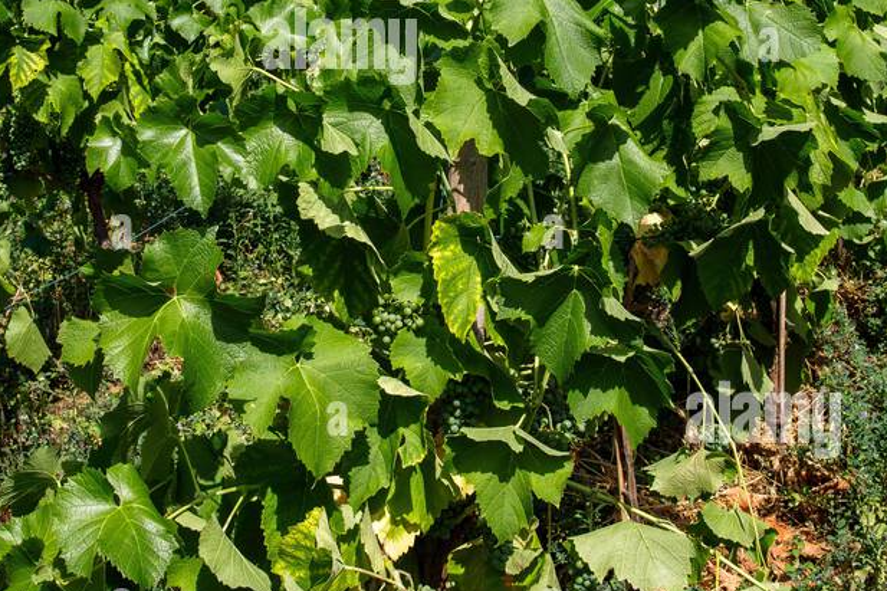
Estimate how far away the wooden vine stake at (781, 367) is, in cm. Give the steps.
Edges: (781, 293), (779, 445)
Actual size: about 34.7 cm
Size in the image = sqrt((781 - 779)^2 + (445 - 293)^2) = 152 px
Focal length: about 1360 px
Distance from the camera = focal length * actual size / size in the image = 1360 * 34.7 / 152 = 310.5 cm
